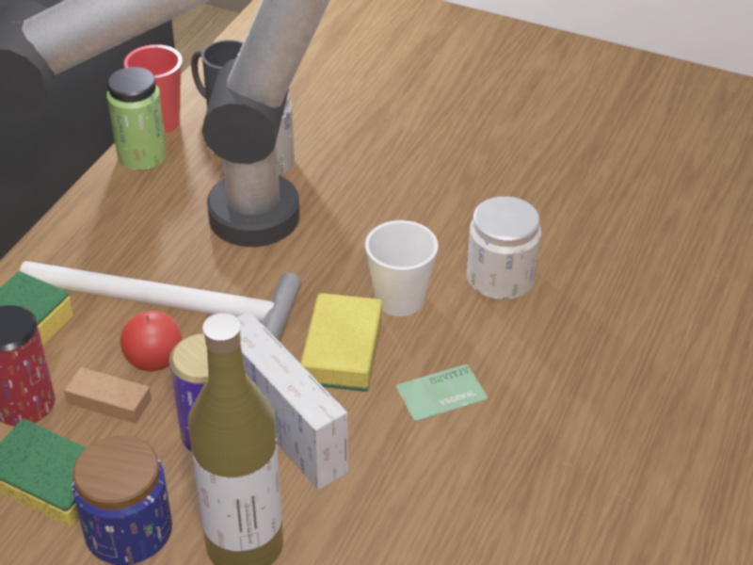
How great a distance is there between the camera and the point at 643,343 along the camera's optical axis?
1484 millimetres

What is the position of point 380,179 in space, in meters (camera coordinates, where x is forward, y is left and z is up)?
(1.689, -0.005, 0.132)

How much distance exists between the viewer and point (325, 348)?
1429 millimetres

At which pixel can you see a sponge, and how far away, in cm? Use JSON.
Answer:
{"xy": [343, 341], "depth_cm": 143.7}

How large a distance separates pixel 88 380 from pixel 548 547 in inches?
20.22

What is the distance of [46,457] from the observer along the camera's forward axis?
52.05 inches

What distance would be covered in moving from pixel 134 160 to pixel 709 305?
2.404 feet

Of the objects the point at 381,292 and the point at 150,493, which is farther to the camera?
the point at 381,292

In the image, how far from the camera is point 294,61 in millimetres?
1438

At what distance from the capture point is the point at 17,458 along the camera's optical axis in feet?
4.333

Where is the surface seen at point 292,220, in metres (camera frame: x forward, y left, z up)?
(1.597, 0.102, 0.075)

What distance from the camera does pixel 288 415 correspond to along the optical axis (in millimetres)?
1310

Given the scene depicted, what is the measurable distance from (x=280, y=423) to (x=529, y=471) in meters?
0.259

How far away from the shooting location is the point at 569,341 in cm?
148.5

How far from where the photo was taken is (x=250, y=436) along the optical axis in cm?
113.2

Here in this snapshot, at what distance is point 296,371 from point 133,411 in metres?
0.189

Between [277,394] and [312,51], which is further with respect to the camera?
[312,51]

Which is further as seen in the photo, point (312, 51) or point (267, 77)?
point (312, 51)
